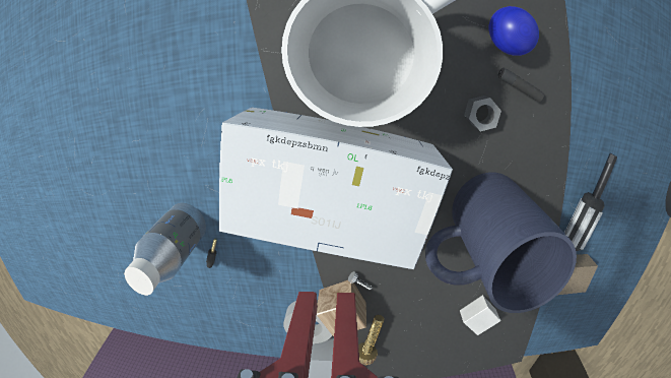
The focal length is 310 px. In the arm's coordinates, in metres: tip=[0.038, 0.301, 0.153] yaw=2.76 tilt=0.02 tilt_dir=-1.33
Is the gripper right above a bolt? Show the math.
Bolt: at (354, 277)
Where the gripper would land: (338, 212)
Offset right in the image ≈ 0.012 m
Offset up in the image ≈ -0.103 m
Image right, in the arm's axes = (cos(yaw), sin(yaw)) = (cos(2.76), sin(2.76)) = (-0.928, 0.372)
Image up, in the arm's axes = (-sin(yaw), cos(yaw)) = (-0.372, -0.928)
Move = offset right · image right + offset up · image up = 0.012 · (-0.928, 0.372) + (-0.103) · (-0.372, -0.928) = (0.027, 0.100) m
New position = tip + move = (0.038, 0.301) + (0.027, 0.100) = (0.065, 0.401) m
Distance to move = √(0.027² + 0.100²) = 0.104 m
Lined up (within 0.02 m)? 0.104 ≥ 0.02, so no
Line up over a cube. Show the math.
Cube: at (329, 305)
Where the gripper would land: (338, 212)
Offset right in the image ≈ -0.013 m
Offset up in the image ≈ -0.123 m
Image right, in the arm's axes = (cos(yaw), sin(yaw)) = (cos(2.76), sin(2.76)) = (-0.928, 0.372)
Image up, in the arm's axes = (-sin(yaw), cos(yaw)) = (-0.372, -0.928)
Move = offset right · image right + offset up · image up = -0.013 · (-0.928, 0.372) + (-0.123) · (-0.372, -0.928) = (0.058, 0.109) m
New position = tip + move = (0.038, 0.301) + (0.058, 0.109) = (0.096, 0.410) m
Distance to move = √(0.058² + 0.109²) = 0.123 m
Lined up before moving (within 0.02 m)? 0.123 ≥ 0.02, so no
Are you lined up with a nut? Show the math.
Nut: at (490, 116)
Where the gripper would land: (338, 212)
Offset right in the image ≈ 0.124 m
Offset up in the image ≈ 0.064 m
Image right, in the arm's axes = (cos(yaw), sin(yaw)) = (cos(2.76), sin(2.76)) = (-0.928, 0.372)
Image up, in the arm's axes = (-sin(yaw), cos(yaw)) = (-0.372, -0.928)
Move = offset right · image right + offset up · image up = 0.124 · (-0.928, 0.372) + 0.064 · (-0.372, -0.928) = (-0.139, -0.013) m
New position = tip + move = (0.038, 0.301) + (-0.139, -0.013) = (-0.101, 0.288) m
Distance to move = √((-0.139)² + (-0.013)²) = 0.140 m
Lined up (within 0.02 m)? 0.140 ≥ 0.02, so no
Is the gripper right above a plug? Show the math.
Plug: at (211, 254)
Where the gripper would land: (338, 212)
Offset right in the image ≈ -0.140 m
Offset up in the image ≈ -0.080 m
Image right, in the arm's axes = (cos(yaw), sin(yaw)) = (cos(2.76), sin(2.76)) = (-0.928, 0.372)
Image up, in the arm's axes = (-sin(yaw), cos(yaw)) = (-0.372, -0.928)
Move = offset right · image right + offset up · image up = -0.140 · (-0.928, 0.372) + (-0.080) · (-0.372, -0.928) = (0.160, 0.022) m
New position = tip + move = (0.038, 0.301) + (0.160, 0.022) = (0.198, 0.323) m
Distance to move = √(0.160² + 0.022²) = 0.162 m
Lined up (within 0.02 m)? 0.162 ≥ 0.02, so no
